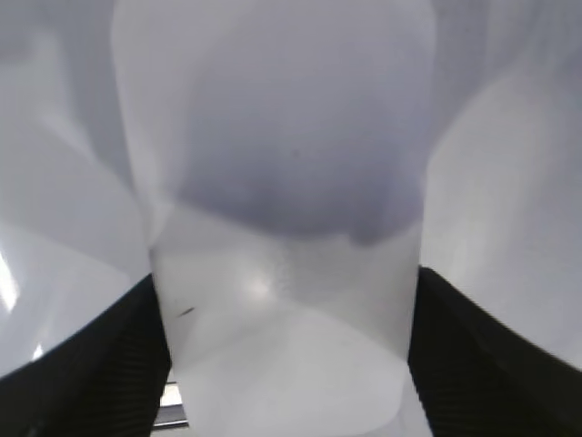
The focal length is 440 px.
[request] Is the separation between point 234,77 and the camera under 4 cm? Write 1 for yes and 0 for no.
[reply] 0
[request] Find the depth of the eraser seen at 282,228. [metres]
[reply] Somewhere near 0.094 m.
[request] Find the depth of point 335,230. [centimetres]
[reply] It's about 9.5 cm away.
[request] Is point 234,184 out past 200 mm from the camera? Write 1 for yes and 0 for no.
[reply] 0
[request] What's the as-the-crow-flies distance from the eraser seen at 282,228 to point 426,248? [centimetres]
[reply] ~7.9 cm
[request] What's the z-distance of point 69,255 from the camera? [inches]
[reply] It's roughly 5.3 in from the lens.
